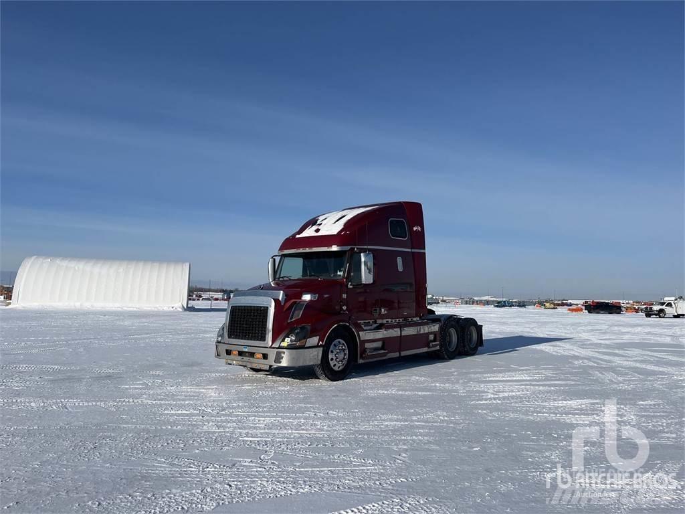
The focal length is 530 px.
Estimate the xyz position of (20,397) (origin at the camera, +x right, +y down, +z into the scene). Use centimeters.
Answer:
(-497, 217, 810)

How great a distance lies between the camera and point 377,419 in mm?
6988

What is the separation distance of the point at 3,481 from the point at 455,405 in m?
5.71

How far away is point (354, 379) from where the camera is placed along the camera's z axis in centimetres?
1042

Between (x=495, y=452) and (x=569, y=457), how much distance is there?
743 mm

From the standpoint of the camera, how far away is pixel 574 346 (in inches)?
673

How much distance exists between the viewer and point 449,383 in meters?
10.0

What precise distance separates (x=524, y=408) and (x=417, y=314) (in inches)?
199

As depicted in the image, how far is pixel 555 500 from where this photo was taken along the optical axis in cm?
430

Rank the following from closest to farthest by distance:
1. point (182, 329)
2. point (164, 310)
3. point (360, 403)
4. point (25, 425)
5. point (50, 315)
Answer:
point (25, 425), point (360, 403), point (182, 329), point (50, 315), point (164, 310)

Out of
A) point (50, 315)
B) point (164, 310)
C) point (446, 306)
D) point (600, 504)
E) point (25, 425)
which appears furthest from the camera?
point (446, 306)

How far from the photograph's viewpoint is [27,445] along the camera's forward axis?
5629 mm

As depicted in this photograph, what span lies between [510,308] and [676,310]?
96.6 ft

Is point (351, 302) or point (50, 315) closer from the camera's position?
point (351, 302)

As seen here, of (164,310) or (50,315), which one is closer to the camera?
(50,315)

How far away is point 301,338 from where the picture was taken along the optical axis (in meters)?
9.61

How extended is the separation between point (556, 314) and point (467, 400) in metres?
42.7

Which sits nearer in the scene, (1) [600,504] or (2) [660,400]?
(1) [600,504]

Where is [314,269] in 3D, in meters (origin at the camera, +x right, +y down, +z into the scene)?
(-0.60, 0.26, 11.14)

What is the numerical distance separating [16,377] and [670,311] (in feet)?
152

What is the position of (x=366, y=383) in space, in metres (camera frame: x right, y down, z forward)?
(0.45, 2.40, 9.93)

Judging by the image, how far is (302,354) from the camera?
958 cm

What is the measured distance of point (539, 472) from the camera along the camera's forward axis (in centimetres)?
495
